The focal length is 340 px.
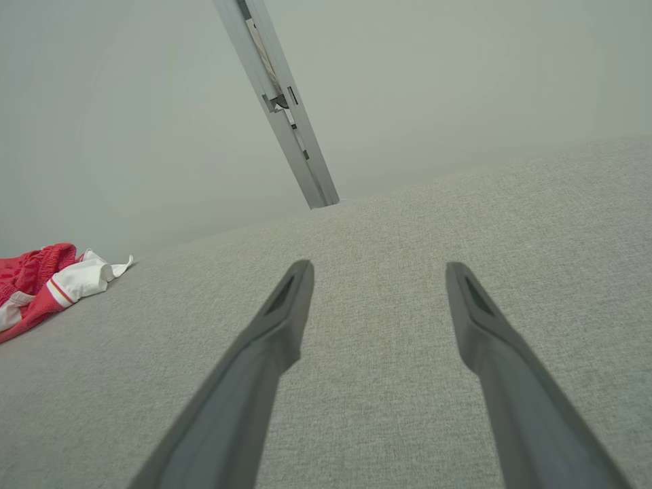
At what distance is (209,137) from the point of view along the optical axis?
751 mm

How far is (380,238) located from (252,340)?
27.4 cm

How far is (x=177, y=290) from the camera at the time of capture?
0.408m

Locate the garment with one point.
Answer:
(8, 299)

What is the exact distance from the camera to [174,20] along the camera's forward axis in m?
0.632

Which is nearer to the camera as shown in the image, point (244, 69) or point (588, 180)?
point (588, 180)

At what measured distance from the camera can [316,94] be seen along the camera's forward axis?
66.9 centimetres

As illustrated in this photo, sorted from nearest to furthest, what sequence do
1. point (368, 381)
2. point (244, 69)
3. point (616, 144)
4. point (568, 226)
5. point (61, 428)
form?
point (368, 381), point (568, 226), point (61, 428), point (616, 144), point (244, 69)

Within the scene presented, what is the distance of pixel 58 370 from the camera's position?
1.210 ft

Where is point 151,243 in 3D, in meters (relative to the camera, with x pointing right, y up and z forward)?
(-0.455, 0.002, 0.935)

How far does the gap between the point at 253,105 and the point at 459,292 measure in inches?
27.68

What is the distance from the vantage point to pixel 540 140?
2.129ft

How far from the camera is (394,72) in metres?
0.624

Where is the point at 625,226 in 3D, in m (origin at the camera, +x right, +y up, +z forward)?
(0.240, 0.014, 0.237)

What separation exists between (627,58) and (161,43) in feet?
2.886

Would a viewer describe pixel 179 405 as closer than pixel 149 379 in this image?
Yes

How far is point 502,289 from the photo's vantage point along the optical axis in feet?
0.756

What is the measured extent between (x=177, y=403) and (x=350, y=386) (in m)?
0.138
